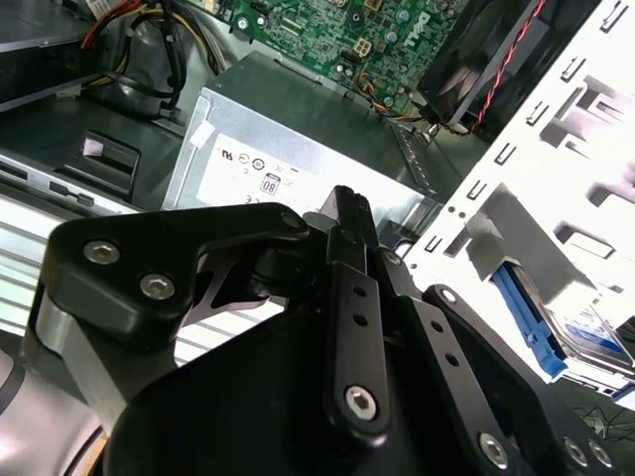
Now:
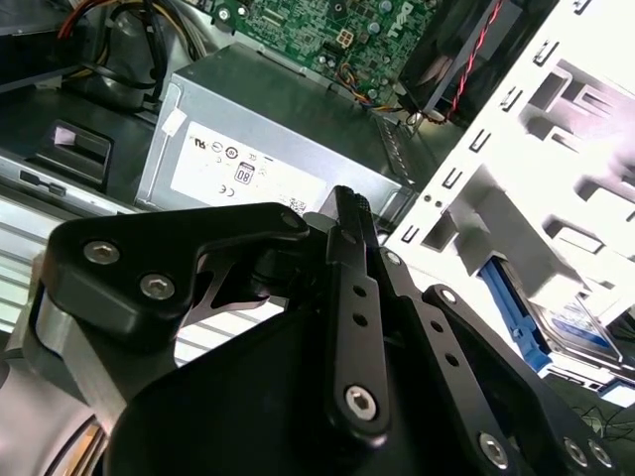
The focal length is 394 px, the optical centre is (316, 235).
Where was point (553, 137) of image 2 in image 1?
[566, 144]
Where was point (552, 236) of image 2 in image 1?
[563, 241]
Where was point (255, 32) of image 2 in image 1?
[273, 41]
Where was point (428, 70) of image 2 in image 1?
[448, 81]
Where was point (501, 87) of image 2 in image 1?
[527, 102]
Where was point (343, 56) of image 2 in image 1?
[360, 64]
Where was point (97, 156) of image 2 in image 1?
[125, 166]
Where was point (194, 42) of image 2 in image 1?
[213, 50]
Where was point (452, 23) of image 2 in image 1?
[475, 36]
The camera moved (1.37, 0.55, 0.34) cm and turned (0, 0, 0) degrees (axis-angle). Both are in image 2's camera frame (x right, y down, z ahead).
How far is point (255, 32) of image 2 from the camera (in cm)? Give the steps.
In image 1: (273, 41)
Lens distortion: small
Without the rotation = (273, 41) rotated by (0, 0, 0) degrees = (273, 41)
Shift in x = 273 − 255 = 18 px
Pixels from centre = 273 − 316 = -43 px
Depth = (focal length × move right − pixels from centre × move ahead) / shift = (394 × 1.37 − (-43) × 0.34) / 18 = (539.78 − (-14.62)) / 18 = 554.4 / 18 = 30.8 cm
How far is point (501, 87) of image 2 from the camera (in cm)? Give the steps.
In image 1: (527, 102)
Lens distortion: small
Without the rotation = (527, 102) rotated by (0, 0, 0) degrees = (527, 102)
Shift in x = 527 − 501 = 26 px
Pixels from centre = 527 − 316 = 211 px
Depth = (focal length × move right − pixels from centre × move ahead) / shift = (394 × 1.37 − 211 × 0.34) / 26 = (539.78 − 71.74) / 26 = 468.04 / 26 = 18.0 cm
